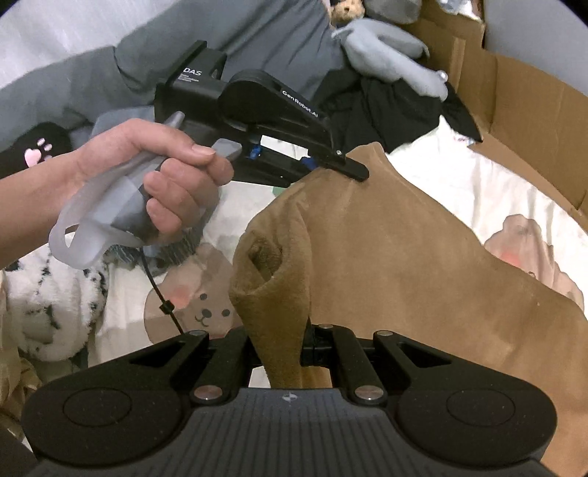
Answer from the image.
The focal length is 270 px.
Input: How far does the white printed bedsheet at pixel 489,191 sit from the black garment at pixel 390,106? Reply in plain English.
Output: The actual distance between the black garment at pixel 390,106 and the white printed bedsheet at pixel 489,191 is close to 242 mm.
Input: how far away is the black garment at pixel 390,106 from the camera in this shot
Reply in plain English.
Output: From the lens, the black garment at pixel 390,106 is about 443 mm away.
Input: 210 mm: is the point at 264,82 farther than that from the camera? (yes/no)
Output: no
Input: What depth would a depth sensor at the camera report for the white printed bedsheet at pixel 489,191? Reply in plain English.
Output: The white printed bedsheet at pixel 489,191 has a depth from the camera of 351 mm.
